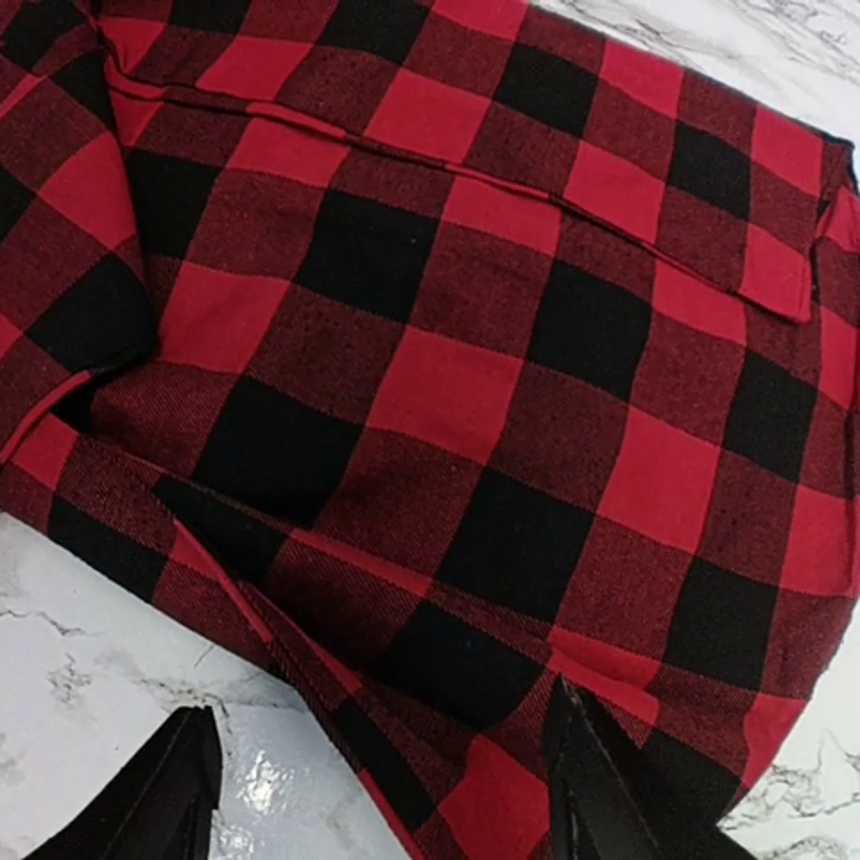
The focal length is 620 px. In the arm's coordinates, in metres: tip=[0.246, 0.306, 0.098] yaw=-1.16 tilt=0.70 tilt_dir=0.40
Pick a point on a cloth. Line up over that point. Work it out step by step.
Cloth: at (425, 341)
Spot straight below the gripper: (365, 674)
Offset right in the image ≈ 0.021 m
Offset up in the image ≈ 0.101 m
Image right, in the arm's axes = (cos(yaw), sin(yaw)) = (cos(-1.16), sin(-1.16)) = (0.399, -0.917)
Image up, in the arm's axes = (-sin(yaw), cos(yaw)) = (0.917, 0.399)
Move = offset right × image right + offset up × image up = 0.021 × (0.399, -0.917) + 0.101 × (0.917, 0.399) = (0.101, 0.021) m
Target = tip + move = (0.246, 0.306) + (0.101, 0.021) = (0.347, 0.327) m
Length of the move = √(0.101² + 0.021²) = 0.103 m
Lined up before moving (within 0.02 m)? 0.103 ≥ 0.02, so no
